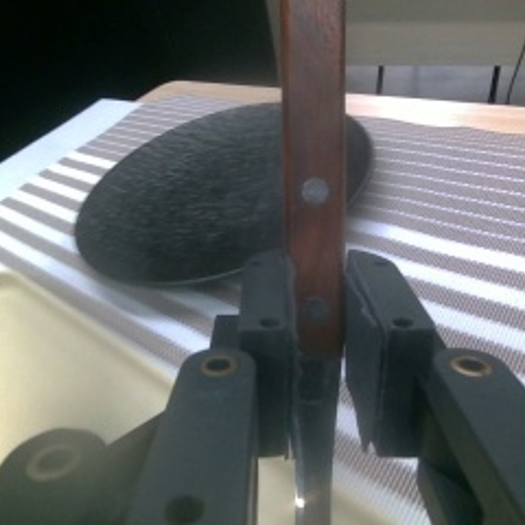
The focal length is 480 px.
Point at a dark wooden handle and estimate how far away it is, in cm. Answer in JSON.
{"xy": [307, 66], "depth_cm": 9.0}
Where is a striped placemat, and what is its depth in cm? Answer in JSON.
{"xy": [486, 208], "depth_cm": 26.8}
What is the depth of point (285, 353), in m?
0.075
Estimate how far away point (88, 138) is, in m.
0.488
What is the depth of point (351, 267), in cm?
9.3
